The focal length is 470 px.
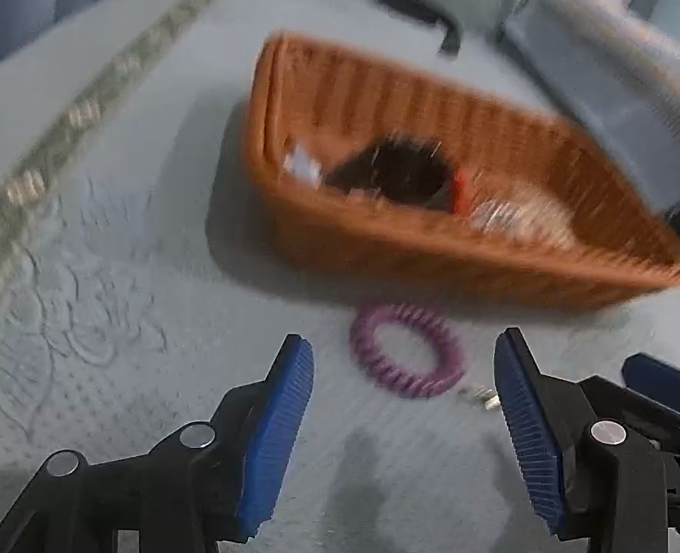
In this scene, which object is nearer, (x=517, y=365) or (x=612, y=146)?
(x=517, y=365)

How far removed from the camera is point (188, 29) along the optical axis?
434 millimetres

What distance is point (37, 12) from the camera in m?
0.413

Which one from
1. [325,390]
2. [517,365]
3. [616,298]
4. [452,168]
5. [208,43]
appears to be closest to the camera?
[517,365]

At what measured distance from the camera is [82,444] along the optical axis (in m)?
0.147

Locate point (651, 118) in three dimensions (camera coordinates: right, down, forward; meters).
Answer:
(0.460, -0.229, 0.561)

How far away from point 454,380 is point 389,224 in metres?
0.085

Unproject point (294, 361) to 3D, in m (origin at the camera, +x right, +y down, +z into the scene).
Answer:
(-0.011, 0.020, 0.109)

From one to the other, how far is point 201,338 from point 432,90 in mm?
251

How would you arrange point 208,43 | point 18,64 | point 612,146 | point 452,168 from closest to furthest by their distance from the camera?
point 452,168 < point 18,64 < point 208,43 < point 612,146

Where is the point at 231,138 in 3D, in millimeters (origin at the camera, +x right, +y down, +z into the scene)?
(-76, -92, 308)

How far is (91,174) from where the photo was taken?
0.794 feet

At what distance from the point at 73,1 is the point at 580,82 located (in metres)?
0.849

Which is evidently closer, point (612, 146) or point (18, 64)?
point (18, 64)

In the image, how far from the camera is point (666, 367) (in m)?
0.175

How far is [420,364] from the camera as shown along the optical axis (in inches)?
8.78

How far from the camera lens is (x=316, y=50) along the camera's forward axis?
1.002ft

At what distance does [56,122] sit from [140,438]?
0.223m

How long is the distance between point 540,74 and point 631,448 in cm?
95.7

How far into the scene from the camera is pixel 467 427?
0.206 meters

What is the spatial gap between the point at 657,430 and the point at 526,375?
0.076m

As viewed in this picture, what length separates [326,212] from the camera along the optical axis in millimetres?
179

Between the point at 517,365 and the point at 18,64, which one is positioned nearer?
the point at 517,365
